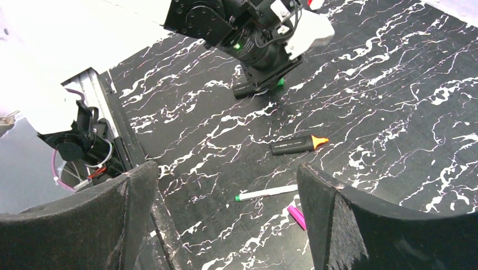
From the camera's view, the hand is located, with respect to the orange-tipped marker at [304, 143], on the left.
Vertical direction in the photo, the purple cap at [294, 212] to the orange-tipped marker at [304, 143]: up.
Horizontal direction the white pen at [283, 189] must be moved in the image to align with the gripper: left.
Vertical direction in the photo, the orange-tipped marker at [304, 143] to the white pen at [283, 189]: down.
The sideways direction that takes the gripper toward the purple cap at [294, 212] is right.
